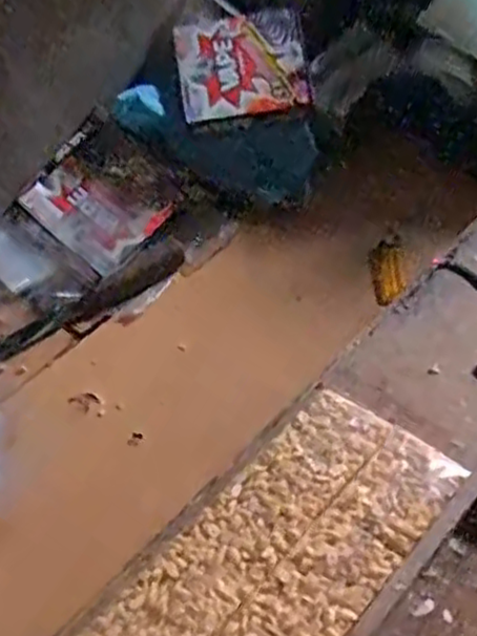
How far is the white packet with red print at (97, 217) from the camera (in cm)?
77.9
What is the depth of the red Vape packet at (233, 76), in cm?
77.4
